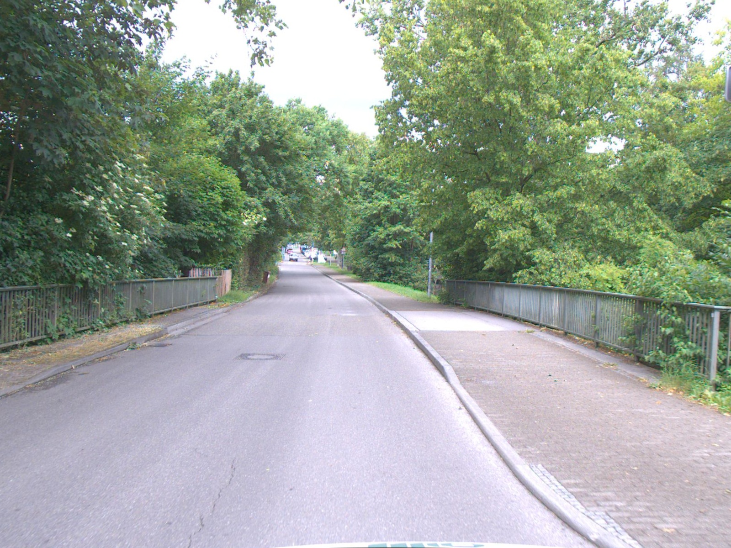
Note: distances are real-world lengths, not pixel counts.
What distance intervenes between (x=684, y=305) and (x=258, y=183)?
31241 millimetres

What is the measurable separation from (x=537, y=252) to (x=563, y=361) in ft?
32.8

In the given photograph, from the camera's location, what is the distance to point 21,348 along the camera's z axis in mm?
11970

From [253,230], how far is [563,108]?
1710cm

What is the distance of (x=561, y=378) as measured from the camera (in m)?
9.78

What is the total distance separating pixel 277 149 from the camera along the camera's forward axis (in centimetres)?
4077

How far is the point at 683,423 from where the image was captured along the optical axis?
6.93 meters

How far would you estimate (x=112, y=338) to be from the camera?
1429cm

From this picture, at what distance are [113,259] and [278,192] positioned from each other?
81.8 feet

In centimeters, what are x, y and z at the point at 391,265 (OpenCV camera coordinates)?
(219, -69, 6162)

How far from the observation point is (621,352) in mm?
12407

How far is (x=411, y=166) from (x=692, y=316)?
1657 cm

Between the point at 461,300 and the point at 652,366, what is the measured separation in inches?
701

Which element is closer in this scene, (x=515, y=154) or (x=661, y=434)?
(x=661, y=434)

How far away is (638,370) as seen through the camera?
403 inches

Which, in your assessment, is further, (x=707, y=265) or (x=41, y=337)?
(x=41, y=337)

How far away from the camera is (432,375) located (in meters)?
10.5

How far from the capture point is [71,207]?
41.9 ft

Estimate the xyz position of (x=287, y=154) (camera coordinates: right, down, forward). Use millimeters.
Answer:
(-4225, -6150, 39935)

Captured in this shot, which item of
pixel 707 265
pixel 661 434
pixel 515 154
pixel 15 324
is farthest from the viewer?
pixel 515 154

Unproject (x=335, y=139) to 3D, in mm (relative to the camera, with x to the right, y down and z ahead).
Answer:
(-3096, -13037, 75374)

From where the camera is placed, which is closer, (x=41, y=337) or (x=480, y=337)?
(x=41, y=337)

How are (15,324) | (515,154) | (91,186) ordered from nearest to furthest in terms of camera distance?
(15,324)
(91,186)
(515,154)
